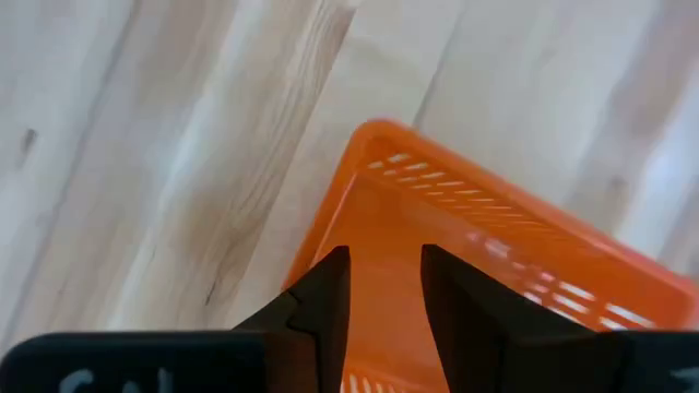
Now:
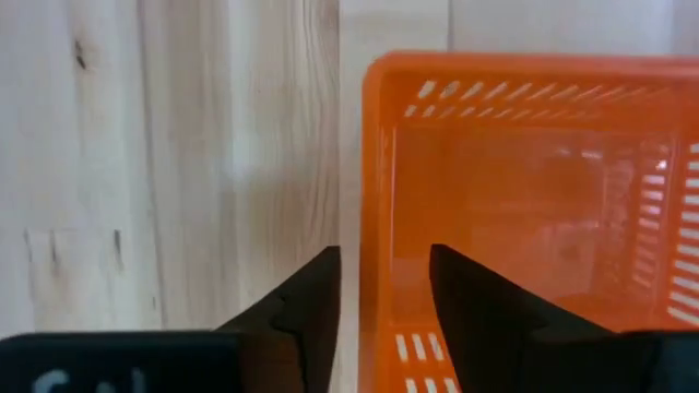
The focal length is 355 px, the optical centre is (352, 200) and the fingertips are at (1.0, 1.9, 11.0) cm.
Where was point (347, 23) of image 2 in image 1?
[351, 46]
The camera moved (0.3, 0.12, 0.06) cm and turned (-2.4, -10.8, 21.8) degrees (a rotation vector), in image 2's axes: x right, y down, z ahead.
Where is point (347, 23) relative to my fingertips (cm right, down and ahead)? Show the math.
Match in image 1: (351, 46)
Lens distortion: small
Without the rotation = (351, 46) rotated by (2.4, 10.8, -21.8) degrees = (356, 27)
Parallax in x = 356 - 347 = 9 px, too small to triangulate
Depth by eye ≈ 13.8 cm
Right of the camera = (x - centre x) · depth / focal length = (347 - 352) · 13.8 / 355 = -0.2 cm
Down from the camera = (y - centre y) · depth / focal length = (23 - 200) · 13.8 / 355 = -6.9 cm
From the fingertips = (right, down, depth) - fingertips = (-0.2, -6.9, 13.8) - (1.0, 1.9, 11.0) = (-1.2, -8.8, 2.8) cm
Between the fingers? no
